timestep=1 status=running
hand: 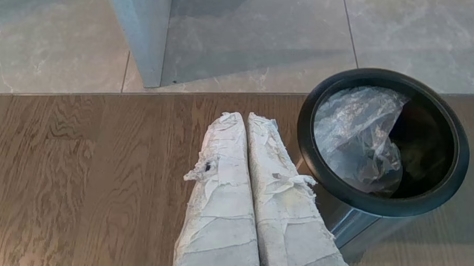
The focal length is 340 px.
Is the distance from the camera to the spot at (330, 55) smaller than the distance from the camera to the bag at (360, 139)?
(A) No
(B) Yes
A
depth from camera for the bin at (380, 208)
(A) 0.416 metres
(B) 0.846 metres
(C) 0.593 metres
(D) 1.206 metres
A
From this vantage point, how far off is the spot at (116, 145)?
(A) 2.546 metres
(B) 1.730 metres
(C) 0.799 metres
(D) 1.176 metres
C
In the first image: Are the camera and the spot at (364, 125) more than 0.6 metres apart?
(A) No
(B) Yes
A
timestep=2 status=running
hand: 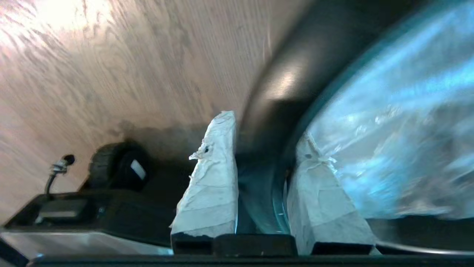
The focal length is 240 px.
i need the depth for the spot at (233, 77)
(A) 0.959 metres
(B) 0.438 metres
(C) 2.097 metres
B
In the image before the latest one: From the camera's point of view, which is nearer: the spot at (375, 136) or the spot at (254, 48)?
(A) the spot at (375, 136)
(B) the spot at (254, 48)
A
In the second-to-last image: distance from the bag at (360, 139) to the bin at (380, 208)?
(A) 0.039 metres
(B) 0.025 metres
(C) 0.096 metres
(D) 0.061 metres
C
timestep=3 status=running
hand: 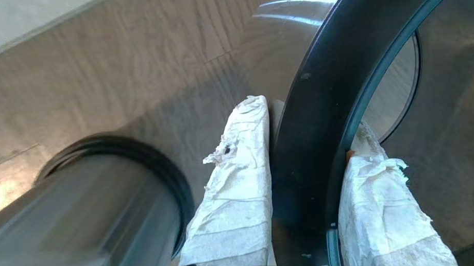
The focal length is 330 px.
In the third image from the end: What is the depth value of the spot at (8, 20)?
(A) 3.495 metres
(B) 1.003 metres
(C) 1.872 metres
B
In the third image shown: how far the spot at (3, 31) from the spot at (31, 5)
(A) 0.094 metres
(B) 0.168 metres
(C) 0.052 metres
C
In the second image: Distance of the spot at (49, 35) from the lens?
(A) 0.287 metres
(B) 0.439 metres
B
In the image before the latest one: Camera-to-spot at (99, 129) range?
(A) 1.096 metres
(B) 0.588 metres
B
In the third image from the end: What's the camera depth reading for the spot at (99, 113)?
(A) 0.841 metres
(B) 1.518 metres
A
